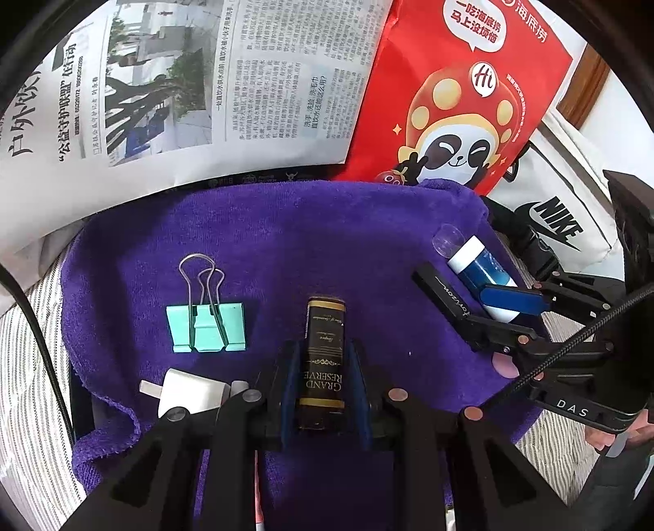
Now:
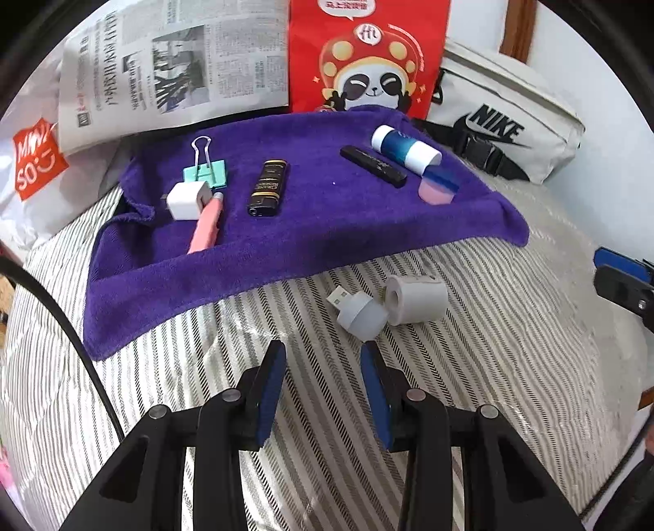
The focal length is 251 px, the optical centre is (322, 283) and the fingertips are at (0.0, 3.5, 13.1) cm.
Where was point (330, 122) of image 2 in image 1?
[398, 205]
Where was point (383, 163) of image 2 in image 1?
[465, 309]
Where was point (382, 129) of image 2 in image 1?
[472, 246]
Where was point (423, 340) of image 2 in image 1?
out of view
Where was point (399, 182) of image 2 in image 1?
[479, 343]
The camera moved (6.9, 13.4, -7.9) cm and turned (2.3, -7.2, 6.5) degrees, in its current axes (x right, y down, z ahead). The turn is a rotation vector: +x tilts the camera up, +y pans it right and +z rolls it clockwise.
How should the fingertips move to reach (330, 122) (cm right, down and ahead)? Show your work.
In image 1: (398, 205)
Lens distortion: significant, but it mostly cancels in the depth
Corrected for the turn = (398, 205) rotated by (-2.3, 7.2, -6.5) degrees = (423, 203)
Disparity in x = 423 - 330 = 93 px
Pixels from centre = 423 - 322 = 101 px
Depth = (focal length * move right - pixels from centre * move ahead) / disparity = (251 * 6.9 - 101 * (-7.9)) / 93 = (1731.9 - (-797.9)) / 93 = 2529.8 / 93 = 27.2 cm
Right of the camera ~ 0.9 cm
Down from the camera ~ -20.6 cm
From the fingertips = (right, down, depth) - fingertips = (0.9, -20.6, 27.2) - (0.0, 3.5, 13.1) = (0.9, -24.1, 14.1) cm
If I closed now, would that point be between the fingertips? no
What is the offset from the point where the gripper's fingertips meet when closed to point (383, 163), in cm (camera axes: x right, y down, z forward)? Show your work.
In image 1: (465, 309)
Lens distortion: too large to triangulate
Depth by eye ~ 22.6 cm
Right of the camera ~ 6.1 cm
Down from the camera ~ -12.1 cm
From the fingertips = (right, down, depth) - fingertips = (6.1, -12.1, 22.6) - (0.0, 3.5, 13.1) = (6.1, -15.6, 9.5) cm
If I closed now, would that point be between the fingertips? no
